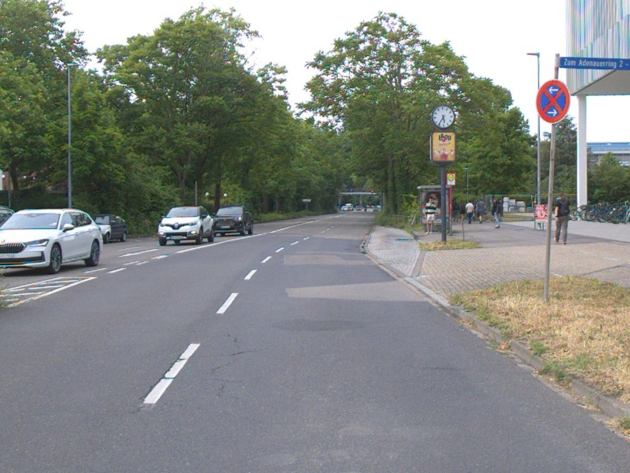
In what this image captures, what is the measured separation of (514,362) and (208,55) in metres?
57.2

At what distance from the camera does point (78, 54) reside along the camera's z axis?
191 feet

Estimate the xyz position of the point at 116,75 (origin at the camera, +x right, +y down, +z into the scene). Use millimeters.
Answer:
(-14685, -11352, 65154)

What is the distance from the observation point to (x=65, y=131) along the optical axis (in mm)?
51875

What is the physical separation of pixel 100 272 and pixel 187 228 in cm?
1358

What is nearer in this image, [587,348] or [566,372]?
[566,372]

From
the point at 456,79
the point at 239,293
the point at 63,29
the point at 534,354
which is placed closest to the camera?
the point at 534,354

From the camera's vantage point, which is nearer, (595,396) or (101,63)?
(595,396)

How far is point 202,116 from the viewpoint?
6477 centimetres

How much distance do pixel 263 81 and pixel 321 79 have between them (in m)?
10.2

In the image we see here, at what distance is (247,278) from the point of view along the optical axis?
20.5 m

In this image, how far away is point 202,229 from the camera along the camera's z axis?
121 ft

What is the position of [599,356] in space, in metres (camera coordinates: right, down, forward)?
(2.70, 1.08, 8.32)

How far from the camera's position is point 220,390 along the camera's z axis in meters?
7.82

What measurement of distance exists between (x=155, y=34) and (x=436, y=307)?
1997 inches

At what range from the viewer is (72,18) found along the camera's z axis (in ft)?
190

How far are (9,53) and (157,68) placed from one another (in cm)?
1400

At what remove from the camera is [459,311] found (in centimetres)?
1324

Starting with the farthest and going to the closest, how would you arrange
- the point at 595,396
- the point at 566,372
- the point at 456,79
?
the point at 456,79, the point at 566,372, the point at 595,396

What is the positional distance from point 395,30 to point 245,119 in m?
14.2

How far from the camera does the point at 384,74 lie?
70737mm

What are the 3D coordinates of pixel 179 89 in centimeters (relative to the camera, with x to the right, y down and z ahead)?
(-991, -1025, 6446)

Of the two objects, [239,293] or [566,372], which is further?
[239,293]
